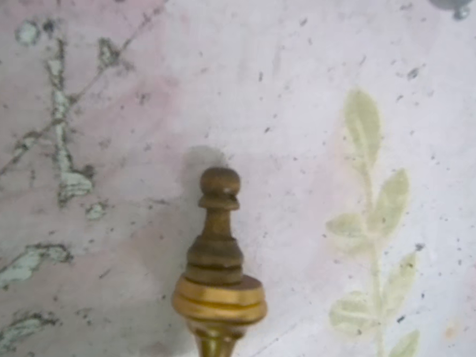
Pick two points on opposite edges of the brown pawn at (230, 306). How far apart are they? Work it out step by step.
True span ≈ 2.3 cm
Edge pixels: (178, 313), (265, 302)
Span in pixels = √((265 − 178)² + (313 − 302)²) = 88 px
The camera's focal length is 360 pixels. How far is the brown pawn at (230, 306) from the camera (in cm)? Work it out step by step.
Depth = focal length × true span ÷ span in pixels = 360 × 2.3 ÷ 88 = 9.4 cm
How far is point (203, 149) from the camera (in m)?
0.098
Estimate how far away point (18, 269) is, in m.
0.089
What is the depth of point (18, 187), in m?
0.085
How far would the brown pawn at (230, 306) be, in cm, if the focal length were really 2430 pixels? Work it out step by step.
Depth = focal length × true span ÷ span in pixels = 2430 × 2.3 ÷ 88 = 63.5 cm
